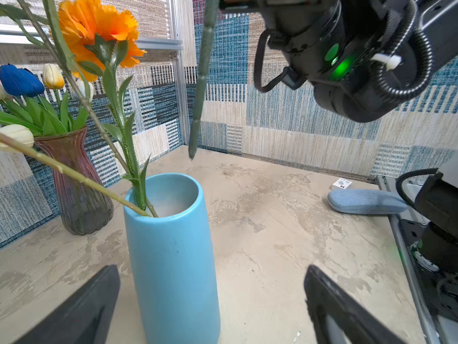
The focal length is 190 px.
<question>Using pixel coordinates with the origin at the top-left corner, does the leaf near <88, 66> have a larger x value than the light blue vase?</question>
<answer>no</answer>
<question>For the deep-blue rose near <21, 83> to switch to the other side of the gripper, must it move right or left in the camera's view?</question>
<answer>right</answer>
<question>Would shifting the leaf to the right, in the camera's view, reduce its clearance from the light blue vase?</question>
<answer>yes</answer>
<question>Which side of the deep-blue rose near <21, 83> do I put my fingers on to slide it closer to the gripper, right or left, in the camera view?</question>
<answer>left</answer>
